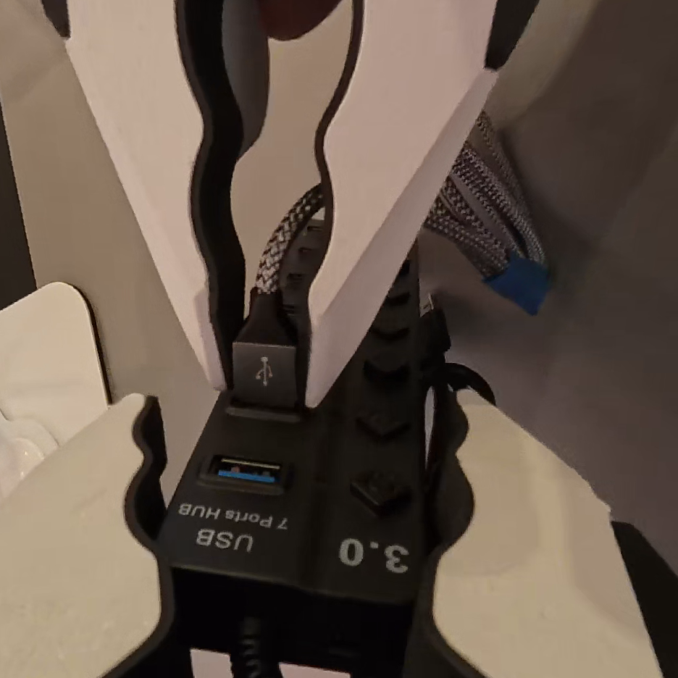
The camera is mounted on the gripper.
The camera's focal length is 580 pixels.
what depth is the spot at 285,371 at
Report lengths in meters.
0.115 m
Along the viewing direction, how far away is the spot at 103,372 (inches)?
12.8 in
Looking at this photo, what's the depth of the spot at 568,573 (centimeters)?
7.8 cm
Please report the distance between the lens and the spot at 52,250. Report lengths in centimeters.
35.2 cm
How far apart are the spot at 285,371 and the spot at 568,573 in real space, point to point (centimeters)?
6.2 cm
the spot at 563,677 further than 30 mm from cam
yes
